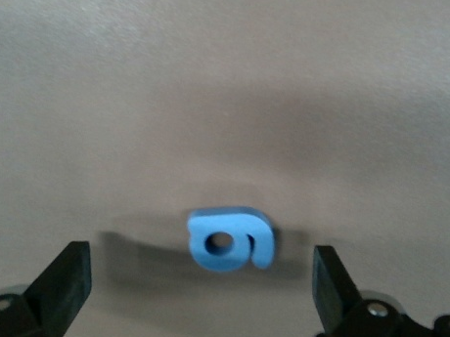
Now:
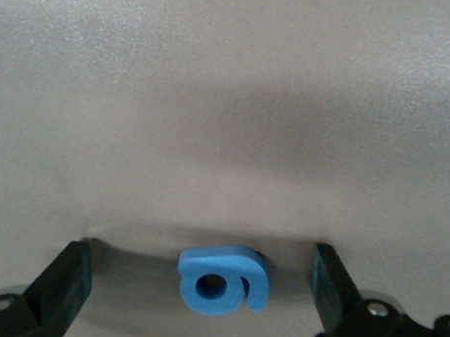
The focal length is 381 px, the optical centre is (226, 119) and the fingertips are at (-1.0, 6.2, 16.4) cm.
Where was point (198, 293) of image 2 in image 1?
[206, 250]
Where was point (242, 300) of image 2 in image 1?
[248, 257]
